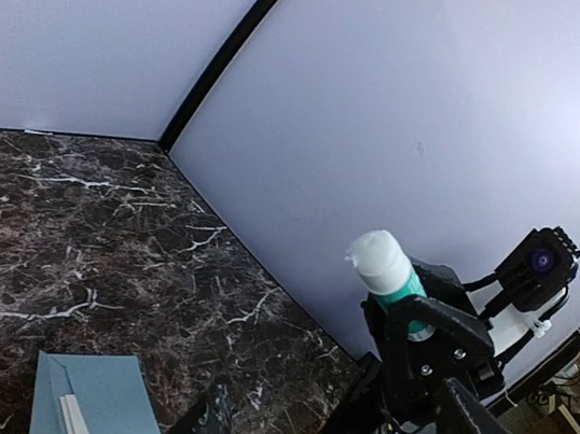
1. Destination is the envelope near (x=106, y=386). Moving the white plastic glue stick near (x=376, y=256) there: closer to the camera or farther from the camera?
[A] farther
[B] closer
[A] farther
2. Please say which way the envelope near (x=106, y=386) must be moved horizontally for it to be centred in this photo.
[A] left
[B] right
[B] right
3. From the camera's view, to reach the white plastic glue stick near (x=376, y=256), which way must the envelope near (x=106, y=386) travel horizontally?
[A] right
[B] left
[A] right
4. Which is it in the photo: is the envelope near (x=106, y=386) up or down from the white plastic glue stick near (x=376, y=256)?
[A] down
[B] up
[A] down
